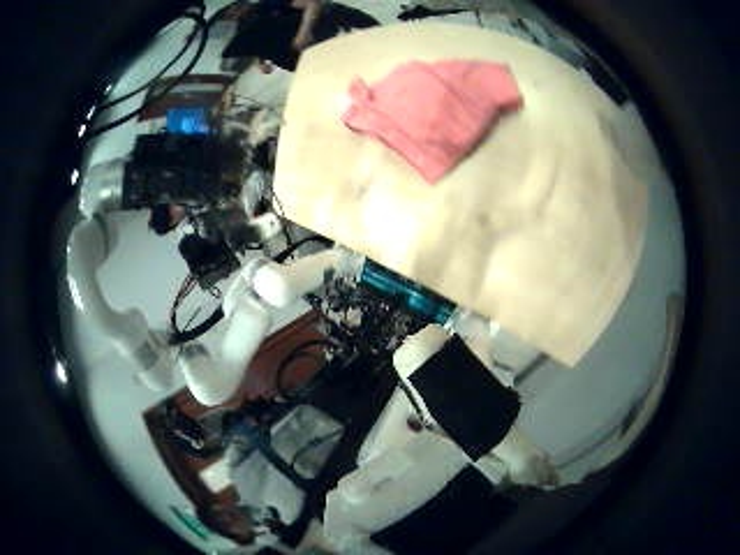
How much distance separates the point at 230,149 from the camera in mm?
140

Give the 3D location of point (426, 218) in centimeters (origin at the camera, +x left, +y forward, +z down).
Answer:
(-14.7, 38.7, -12.8)

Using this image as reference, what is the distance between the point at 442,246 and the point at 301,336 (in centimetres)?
171.9

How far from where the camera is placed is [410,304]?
54.5 centimetres

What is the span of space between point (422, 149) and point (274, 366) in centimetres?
181.8

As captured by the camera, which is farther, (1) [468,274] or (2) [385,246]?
(2) [385,246]

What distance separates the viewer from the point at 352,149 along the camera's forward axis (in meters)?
0.422

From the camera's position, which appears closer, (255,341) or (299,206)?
(255,341)

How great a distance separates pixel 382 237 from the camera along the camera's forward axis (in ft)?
1.535

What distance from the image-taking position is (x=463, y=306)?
43.0 centimetres

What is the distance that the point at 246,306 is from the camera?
34.4 centimetres

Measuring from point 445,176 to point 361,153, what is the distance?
0.230 meters

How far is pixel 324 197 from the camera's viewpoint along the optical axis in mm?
534

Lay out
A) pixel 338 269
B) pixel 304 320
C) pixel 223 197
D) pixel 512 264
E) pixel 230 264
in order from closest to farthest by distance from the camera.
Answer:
pixel 223 197, pixel 230 264, pixel 512 264, pixel 338 269, pixel 304 320

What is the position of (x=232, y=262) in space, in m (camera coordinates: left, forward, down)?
(0.169, 0.191, -0.014)

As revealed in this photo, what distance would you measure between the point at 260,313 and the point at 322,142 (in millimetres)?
528

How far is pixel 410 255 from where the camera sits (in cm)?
44.1

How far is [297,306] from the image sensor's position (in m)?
1.952

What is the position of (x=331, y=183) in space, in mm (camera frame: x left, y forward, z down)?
(100, 500, -277)

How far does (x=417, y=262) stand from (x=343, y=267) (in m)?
0.226

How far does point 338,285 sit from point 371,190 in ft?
1.179

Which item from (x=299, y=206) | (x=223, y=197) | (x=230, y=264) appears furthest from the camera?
(x=299, y=206)

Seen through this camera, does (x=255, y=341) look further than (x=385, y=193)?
No
